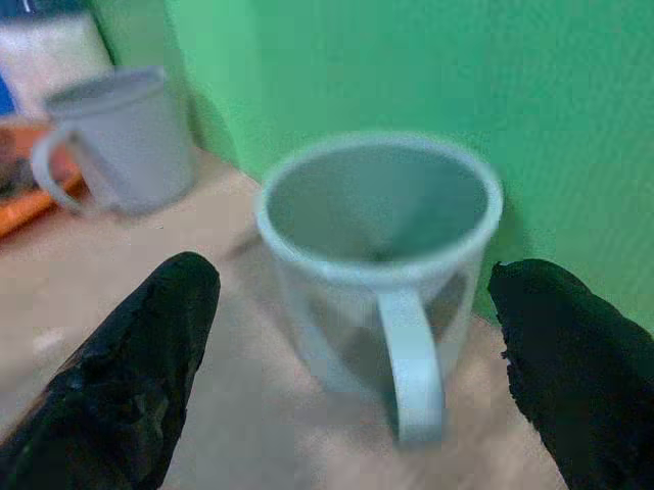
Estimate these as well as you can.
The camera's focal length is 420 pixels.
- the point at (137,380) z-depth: 65 millimeters
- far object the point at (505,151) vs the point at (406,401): the point at (505,151)
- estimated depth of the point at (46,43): 407 millimeters
